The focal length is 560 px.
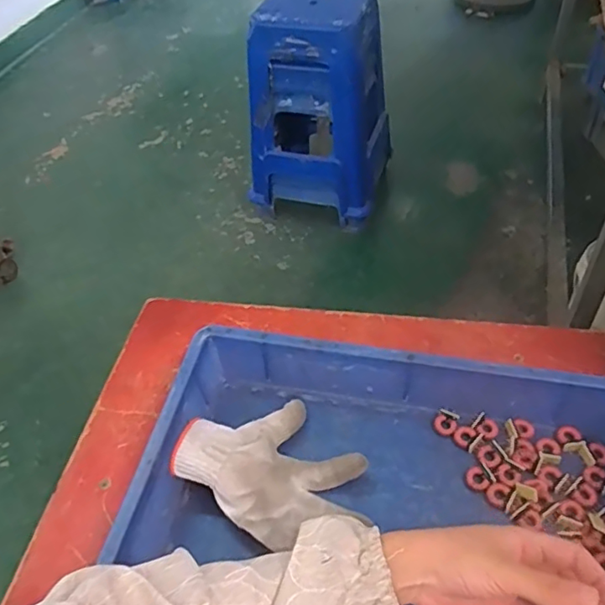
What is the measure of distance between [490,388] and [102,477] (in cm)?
39.3

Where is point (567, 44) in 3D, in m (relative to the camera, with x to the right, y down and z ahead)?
(1.065, -1.038, 2.254)

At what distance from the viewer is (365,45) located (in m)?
1.53

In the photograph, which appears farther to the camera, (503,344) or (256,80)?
(256,80)

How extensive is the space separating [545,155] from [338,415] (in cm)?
162.7

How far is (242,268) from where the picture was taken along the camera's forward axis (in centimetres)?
174.5

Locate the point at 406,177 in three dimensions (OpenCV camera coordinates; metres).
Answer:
(0.399, -0.479, 2.159)

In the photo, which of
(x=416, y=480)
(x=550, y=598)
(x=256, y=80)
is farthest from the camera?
(x=256, y=80)

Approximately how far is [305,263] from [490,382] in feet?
4.06

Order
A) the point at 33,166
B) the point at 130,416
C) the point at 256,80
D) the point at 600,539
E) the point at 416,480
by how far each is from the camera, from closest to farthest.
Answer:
the point at 600,539
the point at 416,480
the point at 130,416
the point at 256,80
the point at 33,166

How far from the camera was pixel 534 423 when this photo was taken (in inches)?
22.13

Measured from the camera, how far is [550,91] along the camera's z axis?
2.11 m

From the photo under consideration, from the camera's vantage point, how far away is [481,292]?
1.61 metres

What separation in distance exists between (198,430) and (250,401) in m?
0.10

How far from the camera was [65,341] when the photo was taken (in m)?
1.65

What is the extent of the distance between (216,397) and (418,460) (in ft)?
0.73

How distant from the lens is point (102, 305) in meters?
1.73

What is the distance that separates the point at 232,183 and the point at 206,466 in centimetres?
166.2

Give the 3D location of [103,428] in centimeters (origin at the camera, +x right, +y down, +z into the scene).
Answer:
(-21.3, 13.5, 60.9)

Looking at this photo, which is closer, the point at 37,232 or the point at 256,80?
the point at 256,80

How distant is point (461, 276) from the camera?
1.67 metres

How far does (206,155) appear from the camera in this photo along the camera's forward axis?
7.038 feet

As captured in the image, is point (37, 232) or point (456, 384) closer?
point (456, 384)
